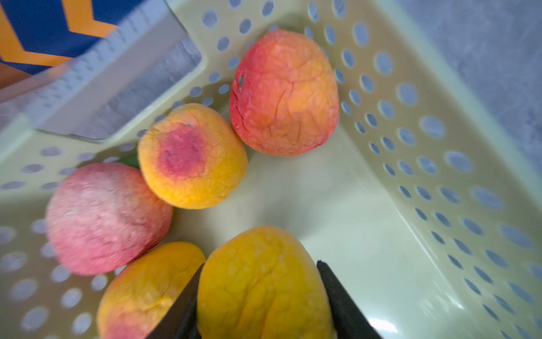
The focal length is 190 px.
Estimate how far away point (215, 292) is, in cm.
6.6
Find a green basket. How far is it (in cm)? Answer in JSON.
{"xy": [413, 202], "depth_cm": 11.2}
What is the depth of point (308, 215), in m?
0.137
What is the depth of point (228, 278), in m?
0.068
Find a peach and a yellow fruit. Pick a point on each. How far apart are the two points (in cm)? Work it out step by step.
Peach: at (108, 219), depth ≈ 10.0 cm
Yellow fruit: at (262, 297), depth ≈ 6.5 cm
Gap in the image plane ≈ 8.3 cm
Depth gap = 10.0 − 6.5 = 3.5 cm
Total distance = √(gap in the image plane² + depth gap²) = √(8.3² + 3.5²) = 9.0 cm
